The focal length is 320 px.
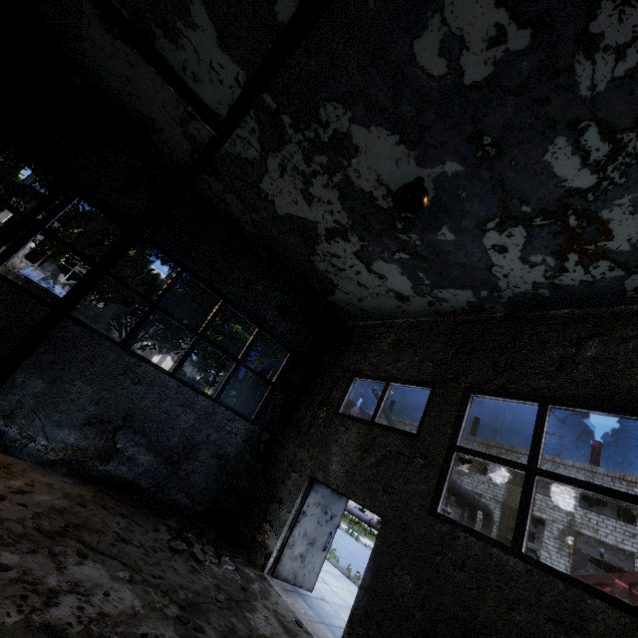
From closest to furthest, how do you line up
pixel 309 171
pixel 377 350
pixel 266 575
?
pixel 309 171
pixel 266 575
pixel 377 350

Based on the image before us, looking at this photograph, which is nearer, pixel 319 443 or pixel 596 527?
pixel 319 443

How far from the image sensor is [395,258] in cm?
704

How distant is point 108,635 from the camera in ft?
10.9

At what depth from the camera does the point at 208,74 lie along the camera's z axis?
5.34 metres

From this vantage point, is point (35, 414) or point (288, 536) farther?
point (288, 536)

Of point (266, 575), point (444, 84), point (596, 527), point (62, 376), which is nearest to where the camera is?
point (444, 84)

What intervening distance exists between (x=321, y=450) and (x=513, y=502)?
24422 millimetres

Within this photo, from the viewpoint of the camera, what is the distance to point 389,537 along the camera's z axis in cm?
570

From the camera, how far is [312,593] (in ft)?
25.5

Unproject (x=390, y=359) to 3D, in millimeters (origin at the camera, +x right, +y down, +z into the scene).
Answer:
(1878, 1064, 8406)

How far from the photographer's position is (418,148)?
475cm

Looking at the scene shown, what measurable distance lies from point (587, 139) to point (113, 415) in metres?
9.36

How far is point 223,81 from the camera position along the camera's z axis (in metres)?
5.32

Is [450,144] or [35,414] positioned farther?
[35,414]

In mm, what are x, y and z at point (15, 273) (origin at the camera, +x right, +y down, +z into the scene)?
(-21172, -3164, 22250)

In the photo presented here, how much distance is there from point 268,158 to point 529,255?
16.7ft

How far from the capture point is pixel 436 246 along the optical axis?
20.4ft

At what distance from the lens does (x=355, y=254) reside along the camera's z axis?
7.58m

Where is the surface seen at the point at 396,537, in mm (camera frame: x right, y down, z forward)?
(1360, 3853, 5617)

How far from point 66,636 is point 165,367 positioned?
27.8 metres

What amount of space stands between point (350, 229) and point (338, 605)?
911 centimetres

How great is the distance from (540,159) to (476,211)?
1.15m
